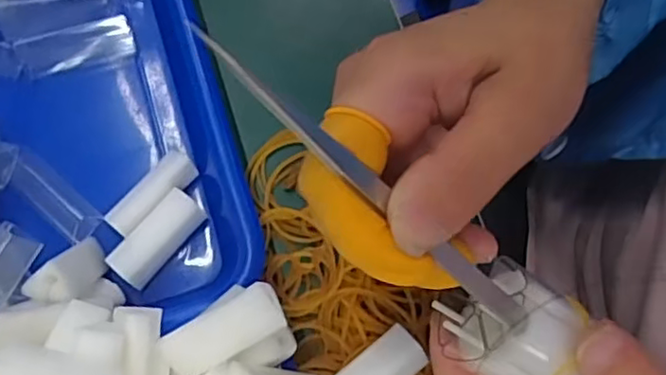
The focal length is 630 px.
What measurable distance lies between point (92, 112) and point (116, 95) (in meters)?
0.016

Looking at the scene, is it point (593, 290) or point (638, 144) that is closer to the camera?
point (638, 144)

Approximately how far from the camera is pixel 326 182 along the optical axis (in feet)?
0.563

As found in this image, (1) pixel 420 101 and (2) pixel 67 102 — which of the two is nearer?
(1) pixel 420 101

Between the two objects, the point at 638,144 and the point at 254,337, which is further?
the point at 638,144

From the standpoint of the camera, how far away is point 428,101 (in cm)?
18.2

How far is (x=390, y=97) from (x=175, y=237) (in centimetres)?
14.4

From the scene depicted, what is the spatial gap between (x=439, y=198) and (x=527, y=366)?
0.072m

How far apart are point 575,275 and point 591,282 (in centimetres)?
1.9

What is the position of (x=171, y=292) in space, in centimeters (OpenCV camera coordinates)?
(-7.4, 4.8, 29.0)

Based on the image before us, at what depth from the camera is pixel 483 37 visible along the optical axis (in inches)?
7.31

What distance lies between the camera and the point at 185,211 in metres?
0.285

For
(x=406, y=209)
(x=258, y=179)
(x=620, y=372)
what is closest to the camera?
(x=406, y=209)

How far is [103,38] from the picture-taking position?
32.4 cm

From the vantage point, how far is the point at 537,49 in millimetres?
190

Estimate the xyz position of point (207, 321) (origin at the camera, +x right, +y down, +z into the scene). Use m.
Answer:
(-0.046, 0.049, 0.232)

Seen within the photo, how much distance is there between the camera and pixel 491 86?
0.609 ft

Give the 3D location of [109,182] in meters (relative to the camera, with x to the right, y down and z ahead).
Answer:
(-0.118, -0.003, 0.333)

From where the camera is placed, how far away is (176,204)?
0.942 ft

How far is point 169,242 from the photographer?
0.922 ft

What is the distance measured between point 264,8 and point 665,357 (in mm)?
280

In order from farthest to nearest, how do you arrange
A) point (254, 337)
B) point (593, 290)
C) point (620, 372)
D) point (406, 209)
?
1. point (593, 290)
2. point (254, 337)
3. point (620, 372)
4. point (406, 209)

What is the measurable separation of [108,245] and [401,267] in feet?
0.554
